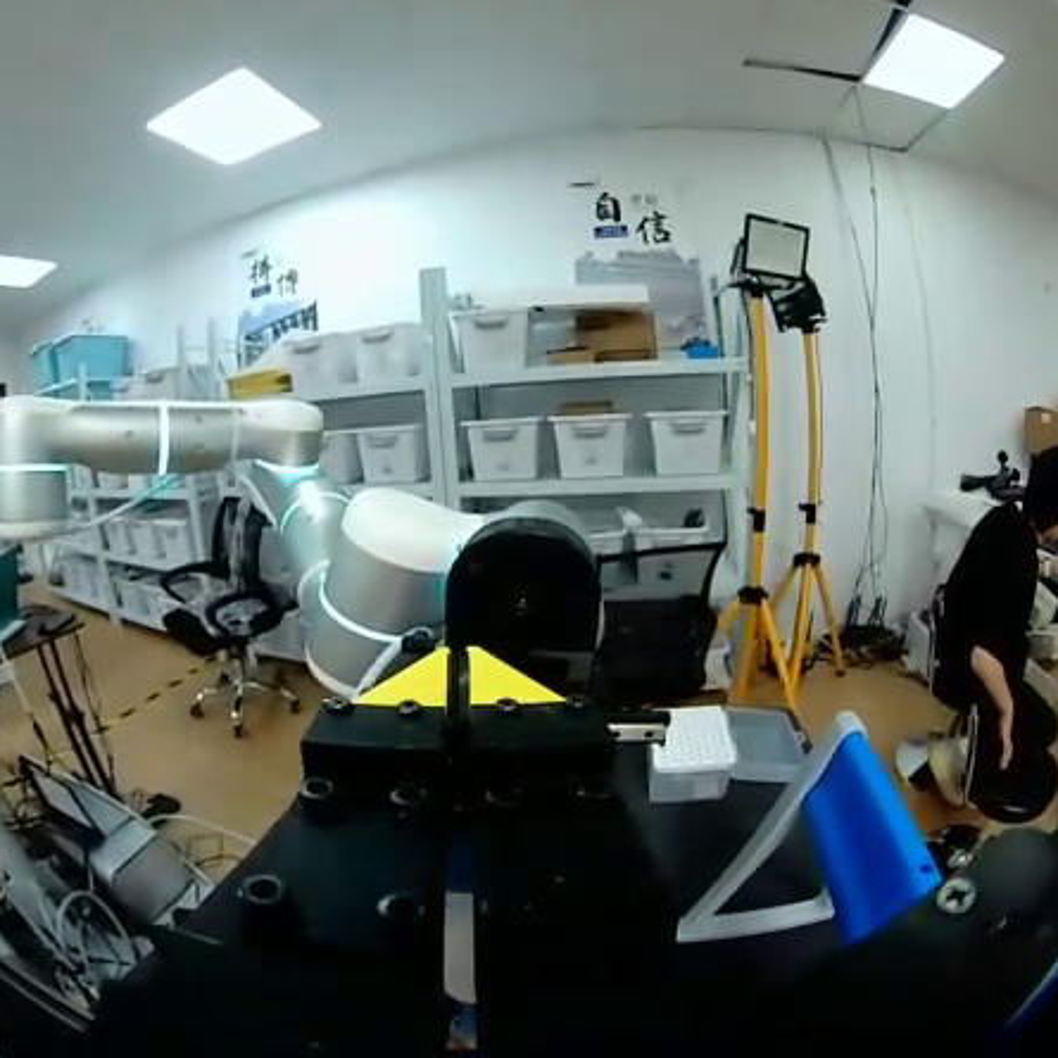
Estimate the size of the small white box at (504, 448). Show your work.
True size ≈ 24.7 cm
Edges: (469, 448), (536, 448)
Size in pixels = 536 - 469 = 67 px
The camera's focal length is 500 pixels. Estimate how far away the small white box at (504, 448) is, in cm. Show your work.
Distance from the camera = focal length · true size / size in pixels = 500 · 24.7 / 67 = 184.3 cm
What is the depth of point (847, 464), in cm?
188.0
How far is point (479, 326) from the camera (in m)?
1.822
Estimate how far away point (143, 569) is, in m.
2.867
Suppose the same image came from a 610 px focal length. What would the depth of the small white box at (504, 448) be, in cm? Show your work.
Distance from the camera = focal length · true size / size in pixels = 610 · 24.7 / 67 = 224.9 cm
